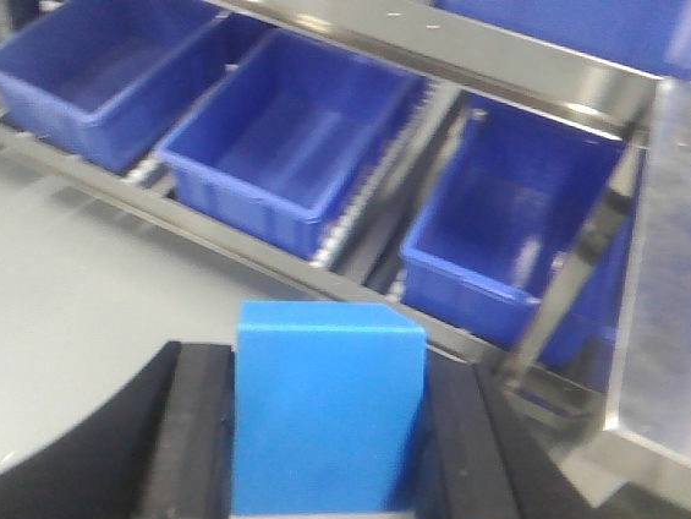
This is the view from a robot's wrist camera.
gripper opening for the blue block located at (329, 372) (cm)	3.1
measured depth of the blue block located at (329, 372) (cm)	10.4
